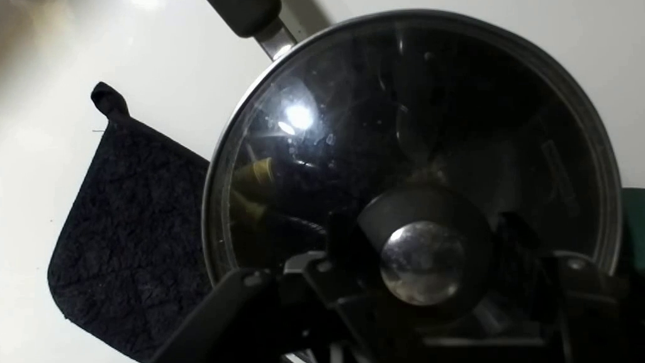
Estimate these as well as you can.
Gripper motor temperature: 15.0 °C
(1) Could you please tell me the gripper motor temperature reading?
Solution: 15.0 °C
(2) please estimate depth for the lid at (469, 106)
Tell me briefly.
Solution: That's 20.1 centimeters.
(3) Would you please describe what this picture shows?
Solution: A robot gripper is above a round pan with a glass lid on a white surface, with a dark quilted pot holder lying to the left.
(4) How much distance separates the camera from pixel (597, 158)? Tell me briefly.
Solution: It's about 20.1 centimeters away.
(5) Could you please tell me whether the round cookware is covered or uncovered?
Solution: Covered
